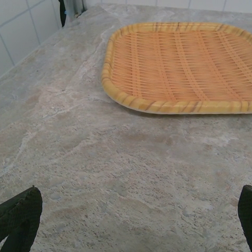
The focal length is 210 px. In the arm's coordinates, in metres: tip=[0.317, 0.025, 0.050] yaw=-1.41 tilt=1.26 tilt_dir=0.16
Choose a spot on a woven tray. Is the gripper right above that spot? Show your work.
Woven tray: at (198, 65)
Where the gripper would land: (138, 232)
Error right in the image ≈ 0.076 m
Error up in the image ≈ 0.194 m
Image right, in the arm's axes = (cos(yaw), sin(yaw)) = (cos(-1.41), sin(-1.41)) = (0.160, -0.987)
Image up, in the arm's axes = (-sin(yaw), cos(yaw)) = (0.987, 0.160)
Move = error right * image right + error up * image up = 0.076 * (0.160, -0.987) + 0.194 * (0.987, 0.160) = (0.204, -0.044) m
Target = tip + move = (0.317, 0.025) + (0.204, -0.044) = (0.521, -0.019) m
Distance to move = sqrt(0.204^2 + (-0.044)^2) = 0.209 m
Lined up (within 0.02 m)? 0.209 >= 0.02, so no
